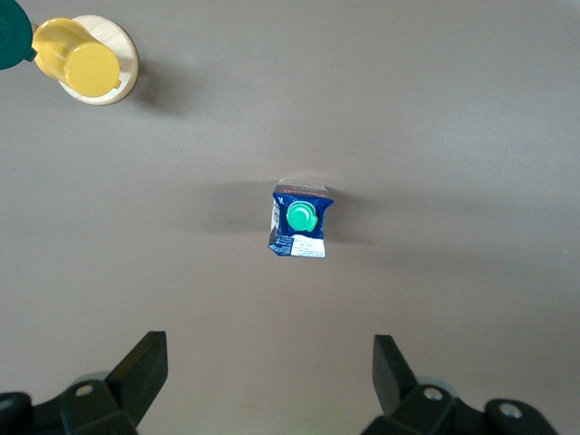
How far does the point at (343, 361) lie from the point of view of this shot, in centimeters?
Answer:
I'd say 65.1 centimeters.
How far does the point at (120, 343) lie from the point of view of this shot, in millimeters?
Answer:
I'd estimate 650 millimeters.
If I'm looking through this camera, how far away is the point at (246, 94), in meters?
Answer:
Its depth is about 0.563 meters.
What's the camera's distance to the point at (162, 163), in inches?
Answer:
Somewhere near 23.1 inches.
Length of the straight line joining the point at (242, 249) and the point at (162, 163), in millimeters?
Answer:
Looks like 197 millimeters.
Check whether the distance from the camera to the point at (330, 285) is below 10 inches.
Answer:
No.
